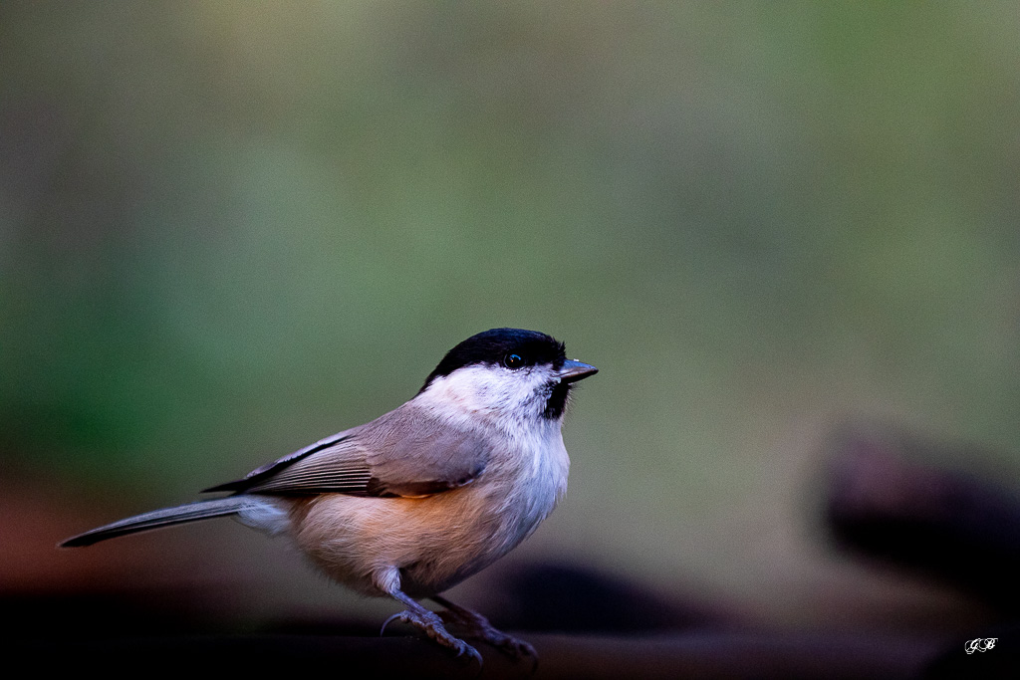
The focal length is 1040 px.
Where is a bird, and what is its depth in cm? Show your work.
Position in the image: (418, 483)
Endpoints: (59, 545), (594, 373)
Span in the image = sqrt((594 - 59)**2 + (545 - 373)**2) = 562 px
Actual span ~ 11.7 cm
Distance from the camera = focal length * actual span / span in the image = 1040 * 11.7 / 562 = 21.7 cm
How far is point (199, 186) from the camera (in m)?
0.288
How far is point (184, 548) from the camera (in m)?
0.257
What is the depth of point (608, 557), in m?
0.283
